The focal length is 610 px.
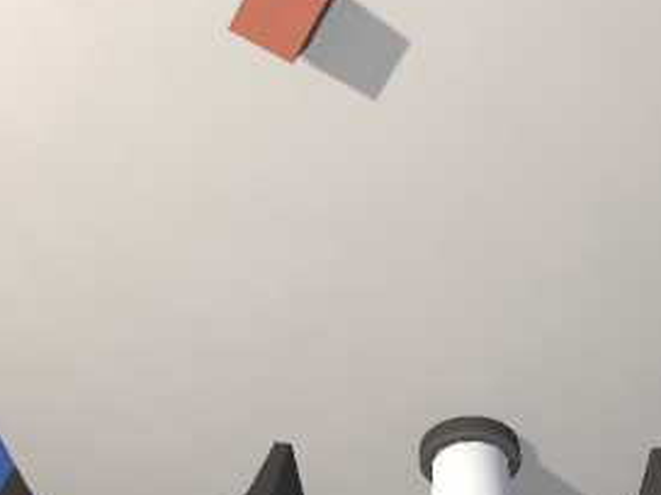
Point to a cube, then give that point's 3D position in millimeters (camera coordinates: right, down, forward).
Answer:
(283, 8), at (-29, -127, 311)

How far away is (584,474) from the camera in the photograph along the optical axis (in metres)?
0.52

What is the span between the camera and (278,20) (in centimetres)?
31.5

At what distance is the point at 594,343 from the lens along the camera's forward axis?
43.8 cm

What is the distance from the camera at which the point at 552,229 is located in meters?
0.39

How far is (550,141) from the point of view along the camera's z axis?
14.32 inches

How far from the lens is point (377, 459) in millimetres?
540

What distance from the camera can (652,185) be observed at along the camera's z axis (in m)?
0.36
